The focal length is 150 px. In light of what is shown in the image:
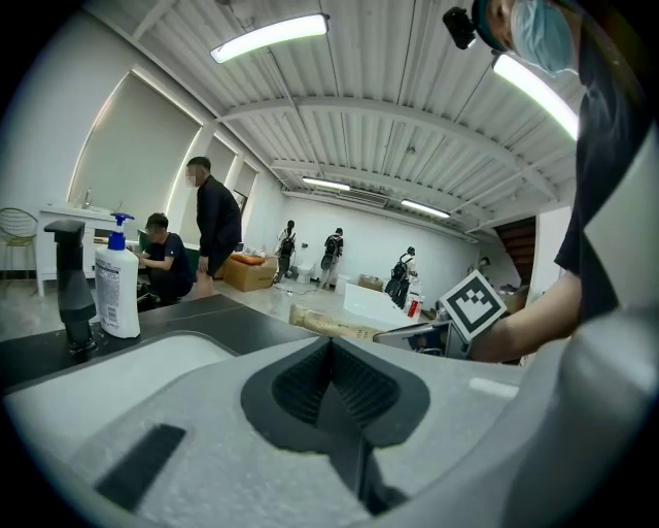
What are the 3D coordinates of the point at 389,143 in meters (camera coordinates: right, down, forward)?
(0.968, -1.905, 2.086)

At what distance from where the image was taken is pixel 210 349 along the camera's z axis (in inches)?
9.13

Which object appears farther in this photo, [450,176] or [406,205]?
[406,205]

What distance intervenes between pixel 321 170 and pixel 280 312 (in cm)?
302.5

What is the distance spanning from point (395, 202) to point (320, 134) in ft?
8.92

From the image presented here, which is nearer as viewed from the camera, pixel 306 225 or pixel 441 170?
pixel 441 170

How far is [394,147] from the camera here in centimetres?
214.3

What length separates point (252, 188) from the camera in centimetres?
356.8

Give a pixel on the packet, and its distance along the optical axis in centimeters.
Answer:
(323, 324), 26.1 centimeters

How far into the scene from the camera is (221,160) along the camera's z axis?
2419 millimetres

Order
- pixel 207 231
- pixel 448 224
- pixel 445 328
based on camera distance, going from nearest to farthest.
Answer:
pixel 445 328 < pixel 207 231 < pixel 448 224

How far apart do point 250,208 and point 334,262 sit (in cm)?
265.5

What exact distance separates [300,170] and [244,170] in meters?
1.34

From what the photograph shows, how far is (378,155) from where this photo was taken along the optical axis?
8.081 feet

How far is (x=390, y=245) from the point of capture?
4.34 metres

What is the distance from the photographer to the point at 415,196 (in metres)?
3.42

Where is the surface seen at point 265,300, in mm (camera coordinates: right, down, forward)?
(-1031, 627, 2336)

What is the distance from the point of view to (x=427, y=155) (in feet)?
6.66
